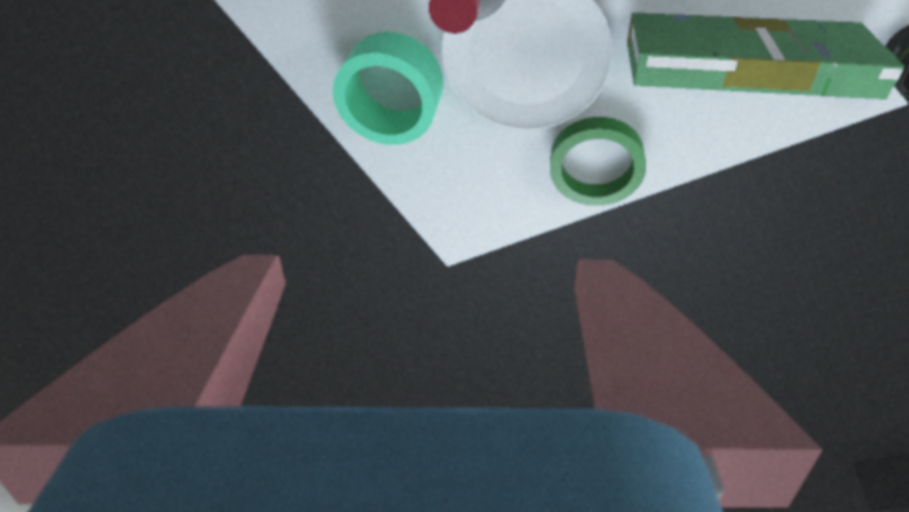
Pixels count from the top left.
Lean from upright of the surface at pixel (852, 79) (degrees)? about 90°
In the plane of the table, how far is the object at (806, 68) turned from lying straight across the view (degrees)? about 2°
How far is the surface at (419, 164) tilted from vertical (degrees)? about 90°
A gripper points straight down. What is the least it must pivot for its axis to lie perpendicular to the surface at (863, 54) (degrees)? about 90°
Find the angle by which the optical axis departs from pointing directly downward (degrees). about 47°
